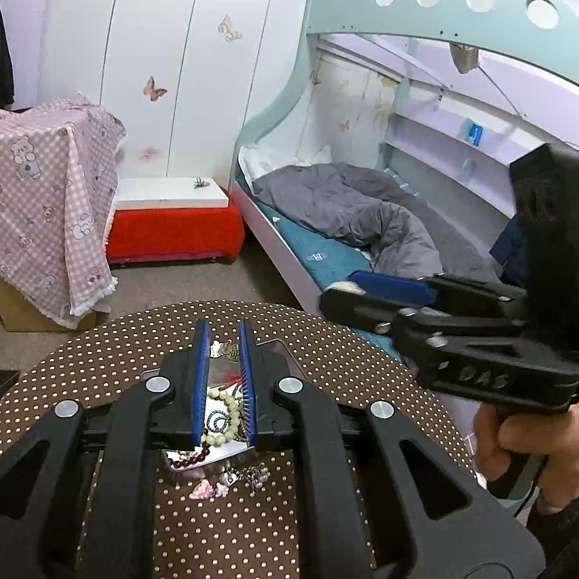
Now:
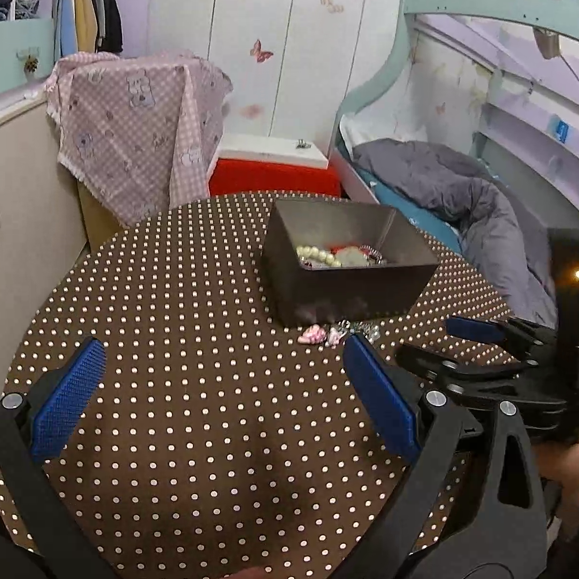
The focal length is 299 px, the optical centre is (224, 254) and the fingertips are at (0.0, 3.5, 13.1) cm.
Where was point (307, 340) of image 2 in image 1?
[197, 497]
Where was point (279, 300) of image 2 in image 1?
[167, 466]
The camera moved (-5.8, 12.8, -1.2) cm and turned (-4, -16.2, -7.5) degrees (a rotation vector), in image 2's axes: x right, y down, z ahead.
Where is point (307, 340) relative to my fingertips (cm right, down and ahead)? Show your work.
Match in image 1: (197, 497)
Lens distortion: too large to triangulate
Depth ~ 22.4 cm
Right of the camera ~ 6.6 cm
Down from the camera ~ 6.8 cm
Offset = (right, down, depth) - fingertips = (6.6, 6.8, 22.4) - (0.0, 3.5, 13.1) = (6.6, 3.3, 9.3) cm
Would closing now pinch that exact spot? no
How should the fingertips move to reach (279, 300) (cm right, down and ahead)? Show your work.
Match in image 1: (167, 466)
Lens distortion: too large to triangulate
Depth ~ 24.4 cm
Right of the camera = (x - centre x) * depth / focal length = (279 - 224) * 24.4 / 299 = 4.5 cm
Down from the camera = (y - centre y) * depth / focal length = (300 - 254) * 24.4 / 299 = 3.8 cm
Offset = (right, down, depth) - fingertips = (4.5, 3.8, 24.4) - (0.0, 3.5, 13.1) = (4.5, 0.3, 11.3) cm
Would closing now pinch that exact spot? no
